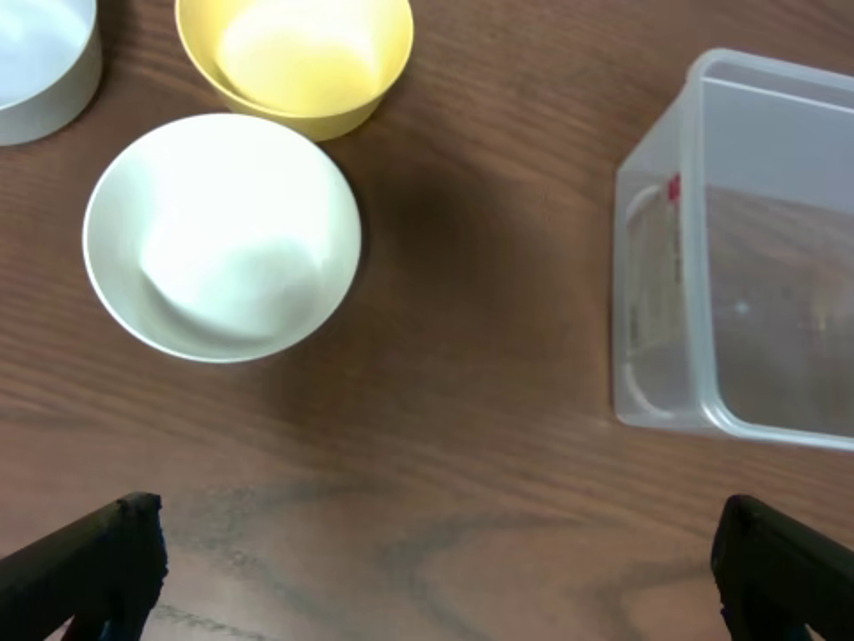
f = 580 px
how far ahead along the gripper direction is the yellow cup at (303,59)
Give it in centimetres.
approximately 30.2 centimetres

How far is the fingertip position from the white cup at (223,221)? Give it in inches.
approximately 9.8 inches

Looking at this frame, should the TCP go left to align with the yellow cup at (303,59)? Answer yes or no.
yes

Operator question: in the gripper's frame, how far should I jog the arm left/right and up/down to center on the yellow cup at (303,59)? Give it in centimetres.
left: 7.5 centimetres and up: 6.2 centimetres

